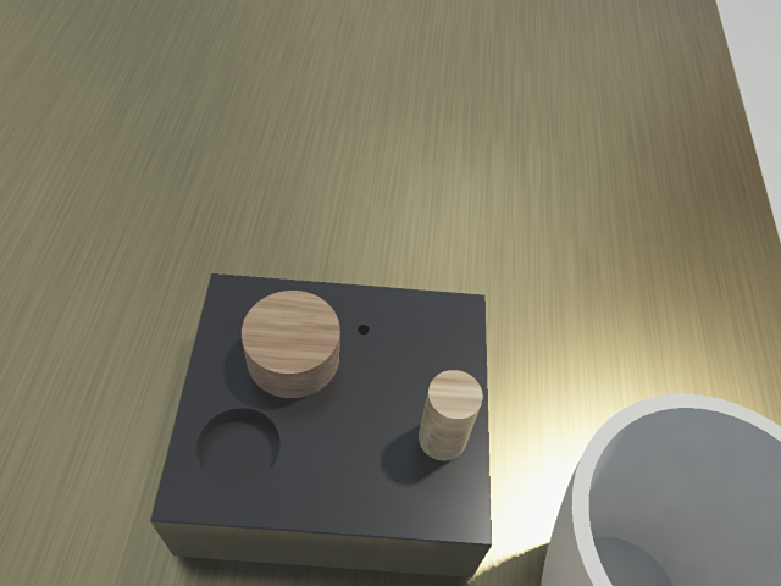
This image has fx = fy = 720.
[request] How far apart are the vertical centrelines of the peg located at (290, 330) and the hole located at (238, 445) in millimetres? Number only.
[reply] 42
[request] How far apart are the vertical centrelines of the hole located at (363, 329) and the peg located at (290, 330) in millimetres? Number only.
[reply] 31
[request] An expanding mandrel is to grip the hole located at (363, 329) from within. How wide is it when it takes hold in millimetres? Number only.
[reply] 5
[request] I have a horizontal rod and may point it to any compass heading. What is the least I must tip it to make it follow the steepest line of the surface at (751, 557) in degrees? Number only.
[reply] 82
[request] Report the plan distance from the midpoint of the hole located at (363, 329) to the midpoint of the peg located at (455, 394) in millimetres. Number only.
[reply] 56
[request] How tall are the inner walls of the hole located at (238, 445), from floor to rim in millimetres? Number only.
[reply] 8
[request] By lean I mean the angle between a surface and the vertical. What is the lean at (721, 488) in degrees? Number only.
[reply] 7
